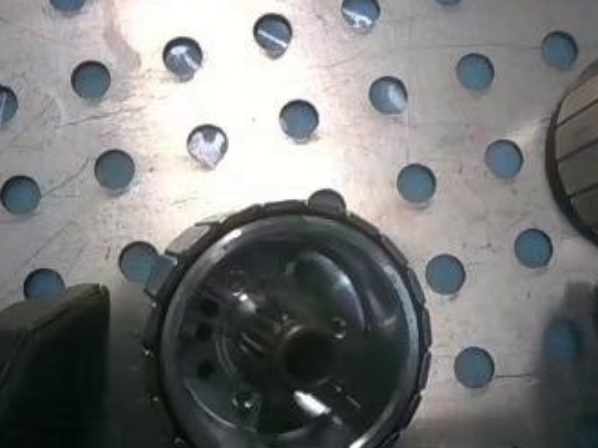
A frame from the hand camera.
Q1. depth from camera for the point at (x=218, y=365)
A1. 8.8 cm

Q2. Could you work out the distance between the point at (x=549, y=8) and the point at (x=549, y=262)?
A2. 4.2 cm

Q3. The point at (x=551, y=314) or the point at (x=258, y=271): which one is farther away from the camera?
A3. The point at (x=551, y=314)

